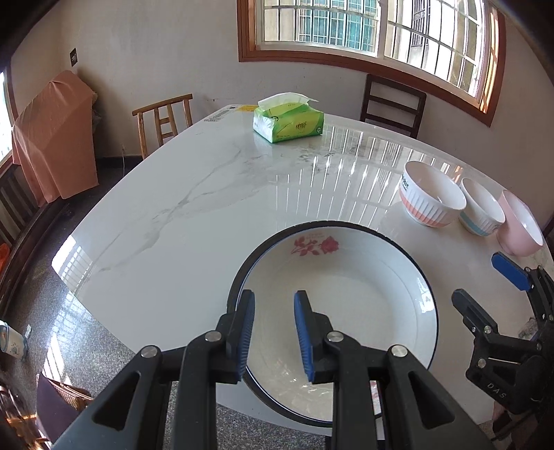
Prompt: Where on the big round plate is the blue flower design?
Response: The flower design near the plate's far edge is pinkish red, not blue.

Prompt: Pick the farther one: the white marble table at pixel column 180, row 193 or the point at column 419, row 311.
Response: The white marble table at pixel column 180, row 193

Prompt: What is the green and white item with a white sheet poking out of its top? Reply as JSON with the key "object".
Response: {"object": "tissue pack"}

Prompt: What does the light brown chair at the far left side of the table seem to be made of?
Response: Wood

